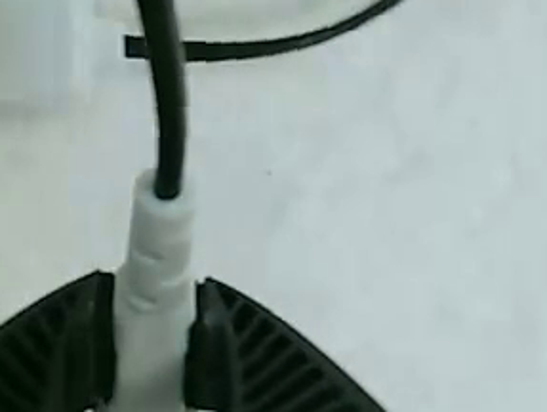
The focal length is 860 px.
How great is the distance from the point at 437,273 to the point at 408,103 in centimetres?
4.4

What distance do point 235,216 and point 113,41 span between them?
53 millimetres

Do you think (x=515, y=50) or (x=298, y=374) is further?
(x=515, y=50)

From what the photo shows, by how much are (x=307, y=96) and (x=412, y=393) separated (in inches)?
3.25

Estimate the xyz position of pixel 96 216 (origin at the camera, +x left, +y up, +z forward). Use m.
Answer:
(0.044, -0.003, 0.212)

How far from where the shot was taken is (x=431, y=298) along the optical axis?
226 mm

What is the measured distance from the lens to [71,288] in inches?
4.90

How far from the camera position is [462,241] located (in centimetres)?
22.5

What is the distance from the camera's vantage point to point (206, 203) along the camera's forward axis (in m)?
0.21

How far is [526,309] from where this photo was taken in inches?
9.06

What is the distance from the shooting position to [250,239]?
0.22 meters

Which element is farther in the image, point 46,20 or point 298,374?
point 46,20

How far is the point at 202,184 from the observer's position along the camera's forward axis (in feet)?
0.70

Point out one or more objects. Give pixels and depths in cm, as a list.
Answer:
- white plug [159,239]: 11.3 cm

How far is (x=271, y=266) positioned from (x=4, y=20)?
88mm

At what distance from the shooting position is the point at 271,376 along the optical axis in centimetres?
11.1

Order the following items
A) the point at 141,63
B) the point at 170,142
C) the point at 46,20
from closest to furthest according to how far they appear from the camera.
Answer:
1. the point at 170,142
2. the point at 46,20
3. the point at 141,63

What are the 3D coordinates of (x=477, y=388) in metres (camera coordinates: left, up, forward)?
(-0.053, -0.048, 0.231)
